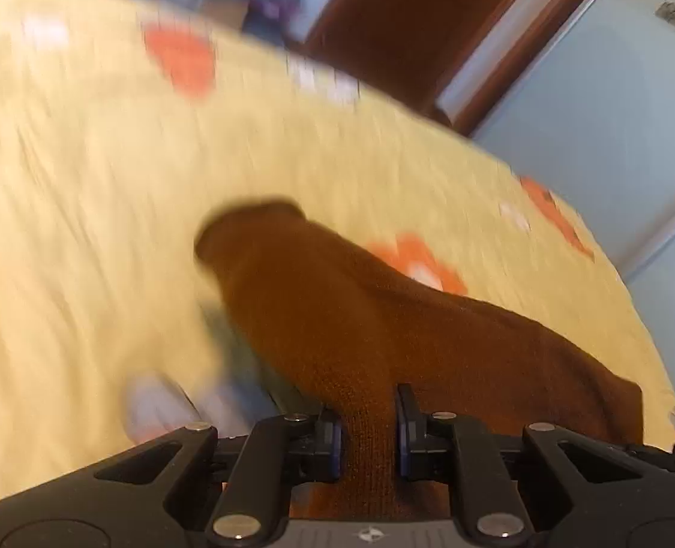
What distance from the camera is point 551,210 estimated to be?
26.74 inches

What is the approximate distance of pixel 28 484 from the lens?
130 millimetres

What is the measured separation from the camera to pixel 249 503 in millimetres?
66

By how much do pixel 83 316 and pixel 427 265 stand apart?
268 mm

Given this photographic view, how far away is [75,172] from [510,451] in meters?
0.27

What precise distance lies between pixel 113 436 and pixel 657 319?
986 mm

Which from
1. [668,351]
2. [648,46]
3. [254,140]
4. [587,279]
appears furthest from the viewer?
[648,46]

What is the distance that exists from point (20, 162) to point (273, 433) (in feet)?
0.80

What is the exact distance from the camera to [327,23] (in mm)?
2060

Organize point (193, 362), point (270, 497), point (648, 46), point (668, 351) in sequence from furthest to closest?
1. point (648, 46)
2. point (668, 351)
3. point (193, 362)
4. point (270, 497)

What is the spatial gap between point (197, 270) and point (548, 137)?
1.23 metres

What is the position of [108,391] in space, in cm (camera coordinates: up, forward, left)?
(-5.1, 17.5, 10.1)

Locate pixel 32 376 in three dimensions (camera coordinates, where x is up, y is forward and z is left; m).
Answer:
(-0.043, 0.159, 0.133)

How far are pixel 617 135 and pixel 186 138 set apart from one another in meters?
1.08

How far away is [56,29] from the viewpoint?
322 millimetres

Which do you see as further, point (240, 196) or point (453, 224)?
point (453, 224)

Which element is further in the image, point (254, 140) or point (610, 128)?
point (610, 128)

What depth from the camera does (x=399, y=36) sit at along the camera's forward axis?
220.3cm

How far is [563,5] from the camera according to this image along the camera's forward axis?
1131 millimetres

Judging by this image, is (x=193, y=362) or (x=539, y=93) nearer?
(x=193, y=362)

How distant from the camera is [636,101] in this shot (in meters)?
0.91

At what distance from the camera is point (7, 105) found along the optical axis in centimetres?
23.7

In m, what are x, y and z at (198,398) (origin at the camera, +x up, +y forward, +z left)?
(-0.057, 0.197, 0.065)
